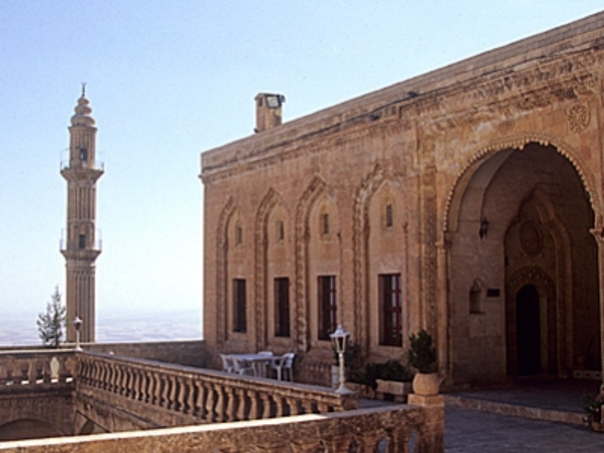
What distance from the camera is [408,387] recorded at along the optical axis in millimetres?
14559

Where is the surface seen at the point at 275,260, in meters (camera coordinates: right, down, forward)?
(-0.66, 0.85, 19.87)

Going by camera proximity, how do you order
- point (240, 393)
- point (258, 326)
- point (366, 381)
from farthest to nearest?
point (258, 326) → point (366, 381) → point (240, 393)

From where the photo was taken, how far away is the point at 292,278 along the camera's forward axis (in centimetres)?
1900

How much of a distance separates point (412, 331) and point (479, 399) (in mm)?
1994

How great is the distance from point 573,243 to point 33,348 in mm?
11568

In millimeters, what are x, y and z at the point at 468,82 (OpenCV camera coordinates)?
(2882, -2492, 14015)

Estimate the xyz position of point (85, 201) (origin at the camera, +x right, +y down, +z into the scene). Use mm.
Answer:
(-9910, -1140, 36301)

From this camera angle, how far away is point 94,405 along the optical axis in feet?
45.8

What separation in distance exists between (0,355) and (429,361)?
320 inches

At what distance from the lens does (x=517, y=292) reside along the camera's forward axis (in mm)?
16217

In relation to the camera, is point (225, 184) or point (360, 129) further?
point (225, 184)

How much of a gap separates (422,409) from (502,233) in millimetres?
9235

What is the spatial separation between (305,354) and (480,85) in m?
7.56

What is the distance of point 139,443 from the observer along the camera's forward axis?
5.31 m

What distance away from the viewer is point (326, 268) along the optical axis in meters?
18.0

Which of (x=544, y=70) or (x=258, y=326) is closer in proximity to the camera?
(x=544, y=70)

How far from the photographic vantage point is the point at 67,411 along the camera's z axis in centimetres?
1500

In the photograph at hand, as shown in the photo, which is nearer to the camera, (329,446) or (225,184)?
(329,446)

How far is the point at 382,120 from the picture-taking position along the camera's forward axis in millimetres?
16080

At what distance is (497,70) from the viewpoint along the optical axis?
44.3 ft

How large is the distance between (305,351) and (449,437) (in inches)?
328

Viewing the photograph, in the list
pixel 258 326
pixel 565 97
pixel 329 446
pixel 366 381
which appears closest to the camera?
pixel 329 446
